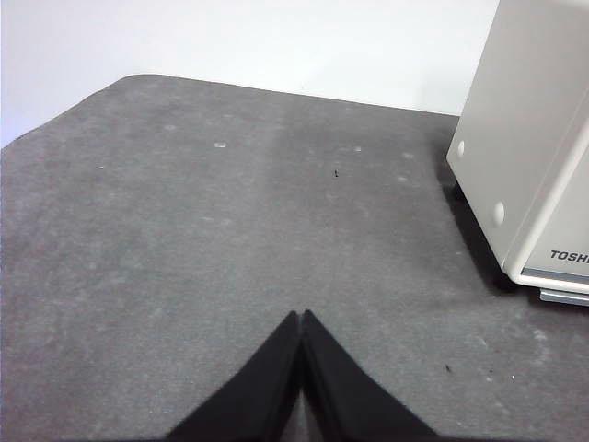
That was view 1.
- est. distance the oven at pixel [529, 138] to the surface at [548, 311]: 5in
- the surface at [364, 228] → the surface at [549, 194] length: 6in
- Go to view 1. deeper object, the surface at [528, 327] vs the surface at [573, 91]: the surface at [528, 327]
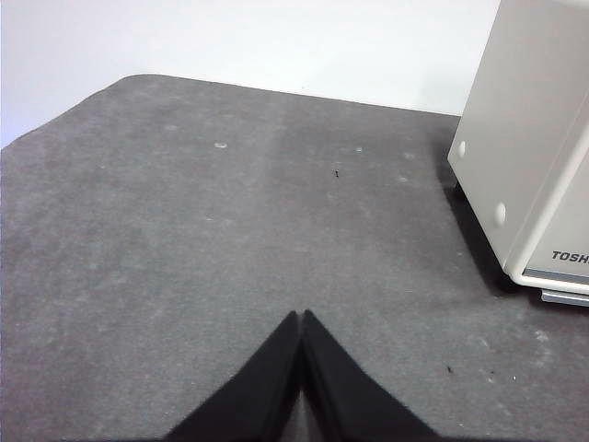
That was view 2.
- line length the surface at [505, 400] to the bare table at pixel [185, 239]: 10in
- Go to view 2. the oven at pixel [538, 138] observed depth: 11in
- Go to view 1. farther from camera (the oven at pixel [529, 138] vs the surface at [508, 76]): the surface at [508, 76]
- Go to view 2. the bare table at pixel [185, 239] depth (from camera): 13in
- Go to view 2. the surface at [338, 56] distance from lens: 26in
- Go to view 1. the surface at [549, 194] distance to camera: 10in
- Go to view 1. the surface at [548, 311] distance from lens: 13in
